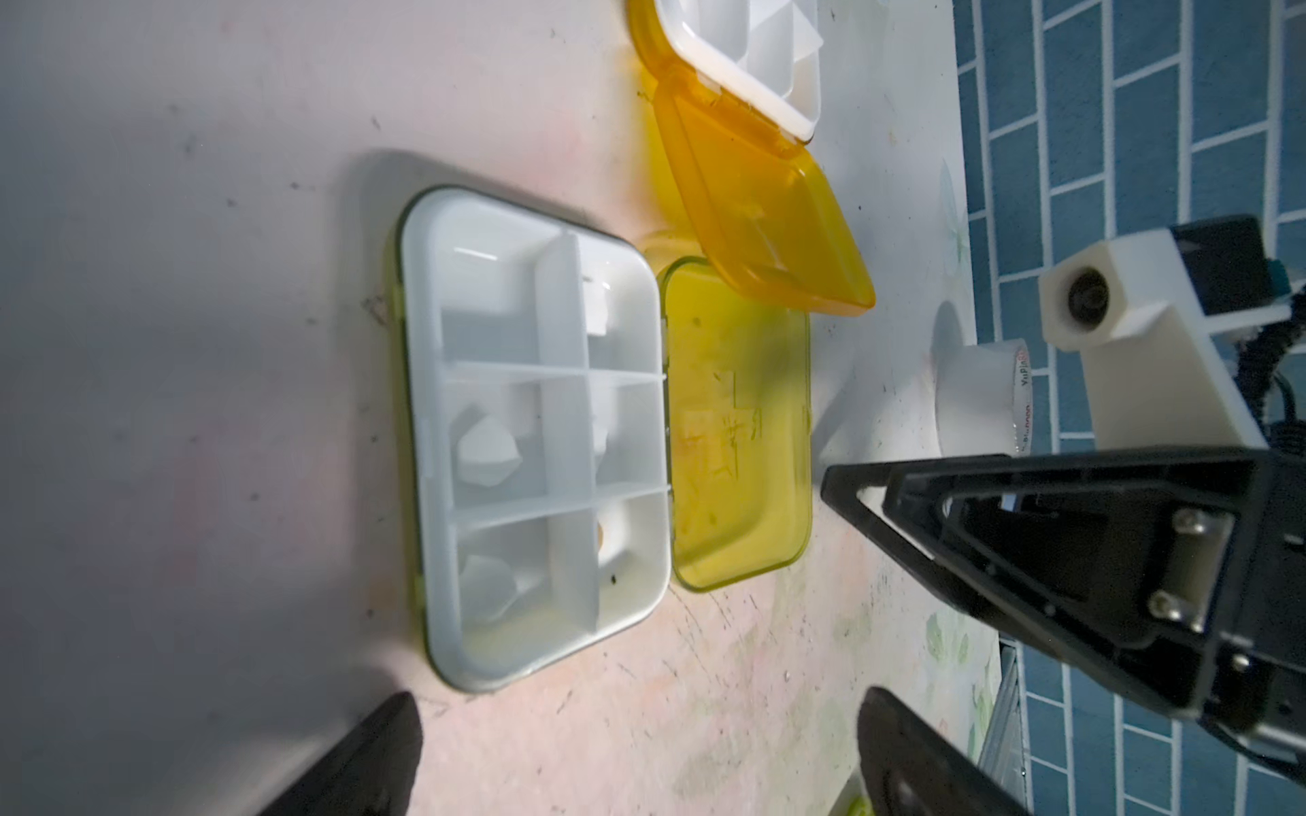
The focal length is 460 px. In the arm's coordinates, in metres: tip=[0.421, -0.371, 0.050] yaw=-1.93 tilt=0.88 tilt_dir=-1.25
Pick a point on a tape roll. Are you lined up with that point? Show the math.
Tape roll: pixel (979, 397)
Spot straight below the gripper: (579, 663)
Offset right in the image ≈ 0.336 m
Offset up in the image ≈ 0.084 m
Image right, in the arm's axes = (cos(yaw), sin(yaw)) = (cos(-1.93), sin(-1.93)) = (-0.352, -0.936)
Image up, in the arm's axes = (-sin(yaw), cos(yaw)) = (0.936, -0.352)
Move = offset right · image right + offset up · image up = 0.336 · (-0.352, -0.936) + 0.084 · (0.936, -0.352) = (-0.040, -0.344) m
Target = tip + move = (0.421, -0.371) + (-0.040, -0.344) = (0.381, -0.715) m
Length of the move = √((-0.040)² + (-0.344)²) = 0.346 m
Lined up (within 0.02 m)? 0.346 ≥ 0.02, so no
